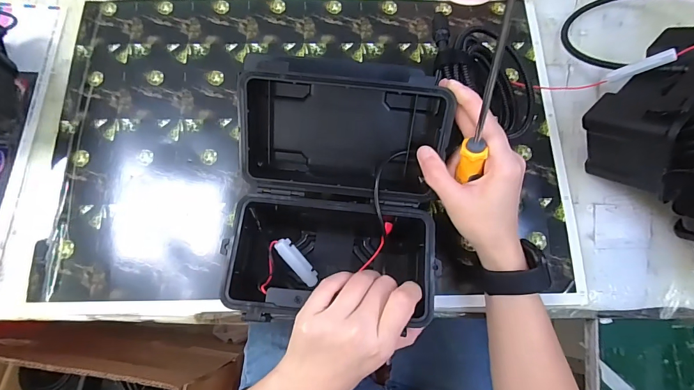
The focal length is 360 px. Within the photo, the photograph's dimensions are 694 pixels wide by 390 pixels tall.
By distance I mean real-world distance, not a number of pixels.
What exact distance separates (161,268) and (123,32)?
302 millimetres

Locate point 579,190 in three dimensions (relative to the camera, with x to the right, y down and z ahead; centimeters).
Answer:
(26.1, -0.5, 40.2)

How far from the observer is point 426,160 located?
299mm

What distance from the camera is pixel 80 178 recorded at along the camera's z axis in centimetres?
40.0

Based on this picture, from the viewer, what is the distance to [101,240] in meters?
0.384

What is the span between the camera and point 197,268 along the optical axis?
37.9cm

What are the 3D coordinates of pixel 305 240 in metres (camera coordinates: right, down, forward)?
(-0.044, 0.049, 0.383)

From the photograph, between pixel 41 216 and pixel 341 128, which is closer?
pixel 341 128

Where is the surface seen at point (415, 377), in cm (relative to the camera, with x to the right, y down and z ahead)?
(9.6, 25.8, 50.6)

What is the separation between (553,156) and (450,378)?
31.8 cm

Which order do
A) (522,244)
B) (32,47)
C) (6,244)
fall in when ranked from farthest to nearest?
(32,47) > (6,244) > (522,244)

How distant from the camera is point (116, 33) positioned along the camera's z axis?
0.450m

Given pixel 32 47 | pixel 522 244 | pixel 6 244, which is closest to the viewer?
pixel 522 244

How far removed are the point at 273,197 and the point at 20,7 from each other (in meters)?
0.448

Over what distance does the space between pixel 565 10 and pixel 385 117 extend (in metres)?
0.342

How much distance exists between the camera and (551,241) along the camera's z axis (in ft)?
1.277

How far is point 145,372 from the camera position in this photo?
68.4 centimetres

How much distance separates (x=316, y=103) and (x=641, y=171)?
1.035 feet

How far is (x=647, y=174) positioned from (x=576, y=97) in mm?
145

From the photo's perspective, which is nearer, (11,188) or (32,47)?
(11,188)

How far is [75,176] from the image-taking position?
1.314ft

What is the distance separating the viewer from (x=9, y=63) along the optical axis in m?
0.405
